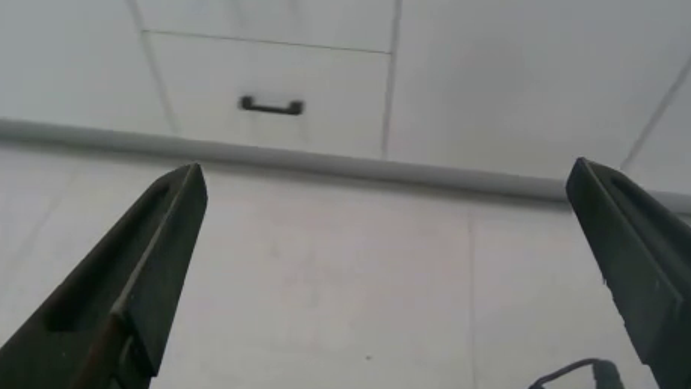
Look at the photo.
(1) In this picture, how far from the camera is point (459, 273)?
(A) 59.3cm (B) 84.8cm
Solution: B
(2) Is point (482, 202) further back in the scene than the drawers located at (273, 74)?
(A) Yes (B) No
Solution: A
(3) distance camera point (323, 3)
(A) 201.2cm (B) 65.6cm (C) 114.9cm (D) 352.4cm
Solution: B
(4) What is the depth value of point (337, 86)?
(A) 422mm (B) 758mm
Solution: B
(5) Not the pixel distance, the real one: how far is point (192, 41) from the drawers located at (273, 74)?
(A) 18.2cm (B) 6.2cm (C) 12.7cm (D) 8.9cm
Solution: C
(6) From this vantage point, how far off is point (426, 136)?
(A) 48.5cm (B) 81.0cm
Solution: B
